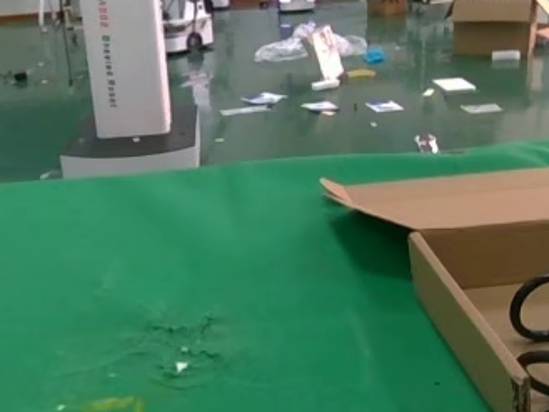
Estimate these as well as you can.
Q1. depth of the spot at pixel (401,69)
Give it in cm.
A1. 415.6 centimetres

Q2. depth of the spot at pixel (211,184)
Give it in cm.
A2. 76.1 centimetres

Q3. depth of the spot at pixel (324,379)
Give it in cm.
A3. 45.3 centimetres

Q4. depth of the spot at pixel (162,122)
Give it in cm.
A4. 230.3 centimetres

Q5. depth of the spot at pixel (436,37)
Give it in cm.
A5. 485.6 centimetres

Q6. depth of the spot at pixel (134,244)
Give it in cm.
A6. 63.6 centimetres

